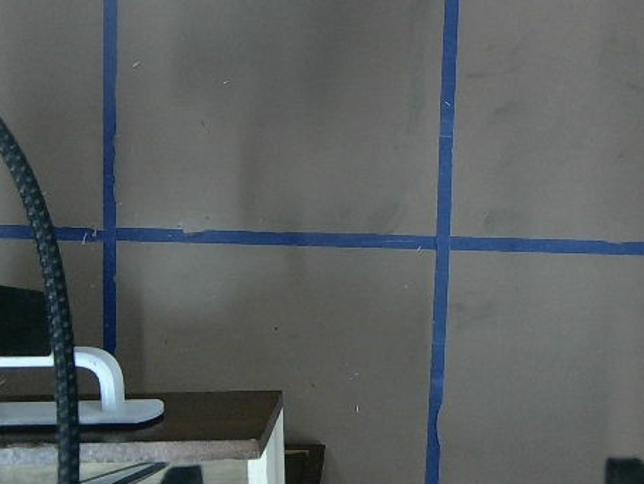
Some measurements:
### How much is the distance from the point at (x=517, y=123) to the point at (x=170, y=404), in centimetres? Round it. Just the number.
29

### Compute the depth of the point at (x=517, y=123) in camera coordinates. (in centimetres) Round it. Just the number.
46

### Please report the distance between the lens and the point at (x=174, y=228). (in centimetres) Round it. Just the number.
48

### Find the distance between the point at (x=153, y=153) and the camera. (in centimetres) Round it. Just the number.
48

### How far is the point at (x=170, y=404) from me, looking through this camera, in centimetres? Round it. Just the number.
39

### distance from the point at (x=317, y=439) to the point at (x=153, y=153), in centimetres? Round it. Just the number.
24

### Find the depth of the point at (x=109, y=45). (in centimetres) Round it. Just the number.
47

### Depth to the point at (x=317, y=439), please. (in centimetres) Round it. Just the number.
49

